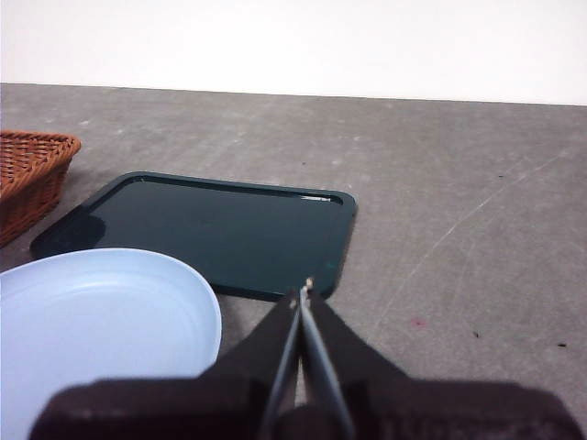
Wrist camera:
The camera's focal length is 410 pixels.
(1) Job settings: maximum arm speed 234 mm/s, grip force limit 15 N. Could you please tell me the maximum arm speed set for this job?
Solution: 234 mm/s
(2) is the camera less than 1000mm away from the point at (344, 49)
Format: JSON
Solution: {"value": true}
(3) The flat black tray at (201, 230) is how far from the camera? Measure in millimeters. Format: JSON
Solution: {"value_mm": 380}
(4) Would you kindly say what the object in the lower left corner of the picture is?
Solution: A round white plate
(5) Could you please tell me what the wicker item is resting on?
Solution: The wicker item is resting on the grey surface.
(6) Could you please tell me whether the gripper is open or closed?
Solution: Closed
